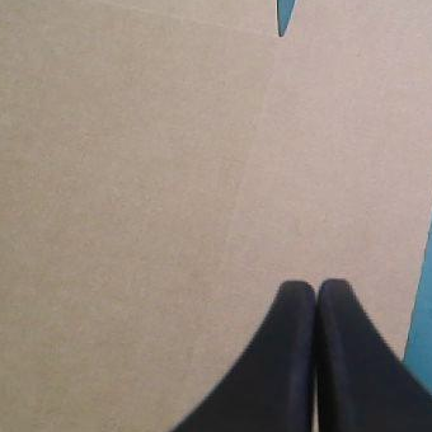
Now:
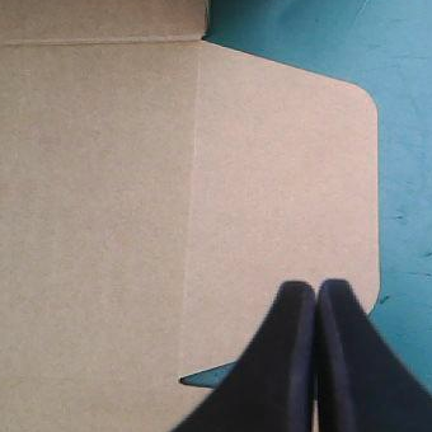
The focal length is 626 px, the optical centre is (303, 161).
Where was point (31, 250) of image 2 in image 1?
out of view
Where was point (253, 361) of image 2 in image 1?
on the gripper
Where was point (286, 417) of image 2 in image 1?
on the gripper
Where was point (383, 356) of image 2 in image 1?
on the gripper
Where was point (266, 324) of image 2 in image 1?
on the gripper
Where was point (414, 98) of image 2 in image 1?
hidden
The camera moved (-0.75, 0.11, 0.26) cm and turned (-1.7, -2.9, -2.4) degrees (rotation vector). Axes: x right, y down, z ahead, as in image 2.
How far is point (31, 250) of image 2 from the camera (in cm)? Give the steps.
Same point in image 1: out of view, so can't triangulate
Depth: about 33.5 cm
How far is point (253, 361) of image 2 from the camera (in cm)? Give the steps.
Same point in image 1: it moves with the camera, so can't triangulate
Depth: about 8.8 cm
